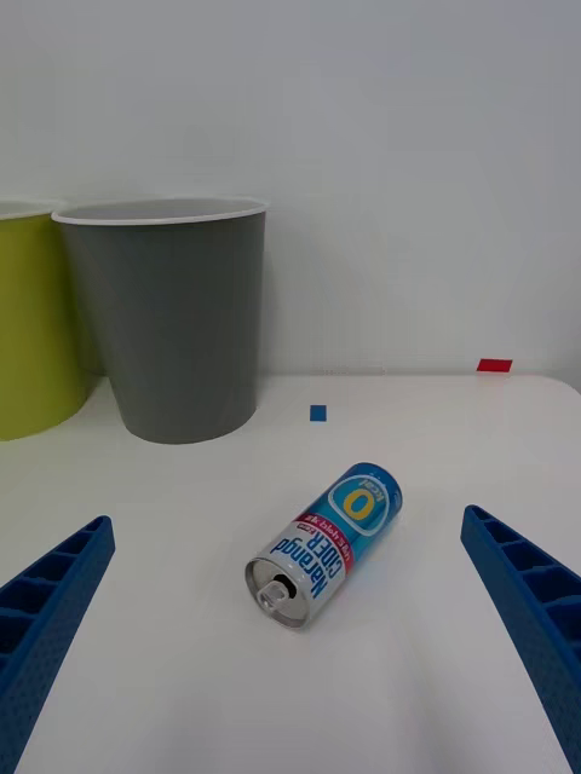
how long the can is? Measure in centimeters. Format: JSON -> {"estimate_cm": 13.8}
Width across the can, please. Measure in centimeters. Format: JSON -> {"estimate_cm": 5.1}
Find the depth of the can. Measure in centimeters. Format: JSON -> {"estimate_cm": 30.8}
